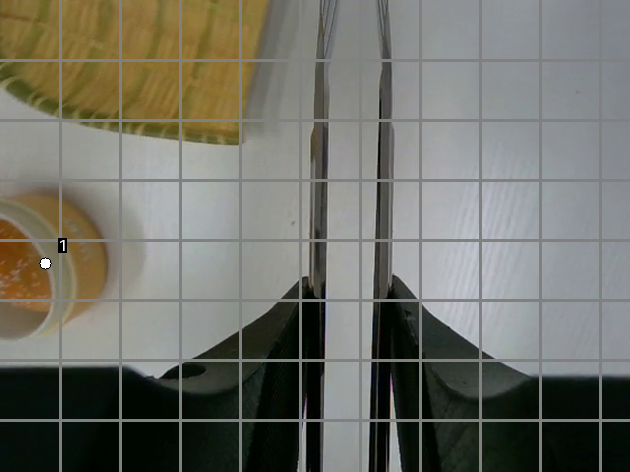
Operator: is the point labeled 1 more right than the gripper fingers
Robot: no
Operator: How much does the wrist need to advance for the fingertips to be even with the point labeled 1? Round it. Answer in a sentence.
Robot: Counting only the direction the gripper points, the point labeled 1 is ahead of the jaw tips by 4in.
